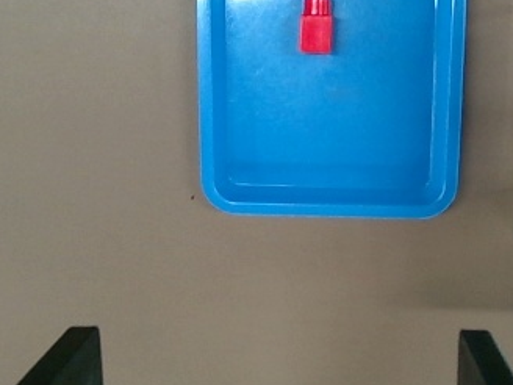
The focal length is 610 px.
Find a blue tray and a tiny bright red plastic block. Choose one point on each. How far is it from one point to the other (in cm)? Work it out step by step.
Blue tray: at (349, 130), depth ~ 64.4 cm
Tiny bright red plastic block: at (318, 19), depth ~ 59.2 cm
Offset across the image ~ 11.3 cm
Depth offset = 64.4 - 59.2 = 5.2 cm
Distance = sqrt(offset across the image**2 + depth offset**2) = sqrt(11.3**2 + 5.2**2) = 12.4 cm
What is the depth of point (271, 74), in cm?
63.6
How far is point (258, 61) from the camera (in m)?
0.63
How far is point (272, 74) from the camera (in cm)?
63.6
